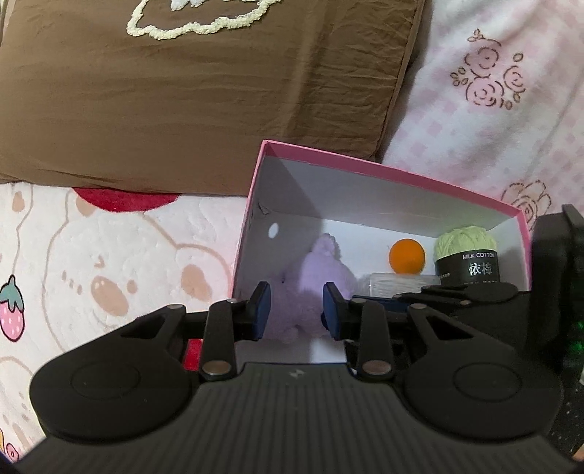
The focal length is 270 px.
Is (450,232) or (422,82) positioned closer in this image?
(422,82)

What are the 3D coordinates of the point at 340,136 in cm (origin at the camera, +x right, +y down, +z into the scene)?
(3.8, -7.6, 22.1)

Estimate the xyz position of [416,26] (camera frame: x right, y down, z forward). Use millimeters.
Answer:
(106, -175, 175)

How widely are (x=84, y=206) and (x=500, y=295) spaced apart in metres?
0.401

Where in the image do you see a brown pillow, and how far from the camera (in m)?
[182,91], 0.192 m

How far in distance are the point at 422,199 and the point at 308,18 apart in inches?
7.14

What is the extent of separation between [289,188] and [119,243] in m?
0.182

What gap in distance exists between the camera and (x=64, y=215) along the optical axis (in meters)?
0.233

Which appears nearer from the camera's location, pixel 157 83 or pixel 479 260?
pixel 157 83

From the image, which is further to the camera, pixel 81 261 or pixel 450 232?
pixel 450 232

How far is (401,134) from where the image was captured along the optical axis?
25.7cm

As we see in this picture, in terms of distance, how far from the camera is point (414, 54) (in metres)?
0.216

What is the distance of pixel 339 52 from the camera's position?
0.176 m

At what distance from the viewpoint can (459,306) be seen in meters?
0.155

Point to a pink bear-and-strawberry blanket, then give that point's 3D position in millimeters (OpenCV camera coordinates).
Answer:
[91,263], at (-213, 40, 225)

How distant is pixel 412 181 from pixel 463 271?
11.3 centimetres

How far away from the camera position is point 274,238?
0.897 feet

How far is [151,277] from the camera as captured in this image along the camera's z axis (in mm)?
233

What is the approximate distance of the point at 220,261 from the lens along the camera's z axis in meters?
0.253
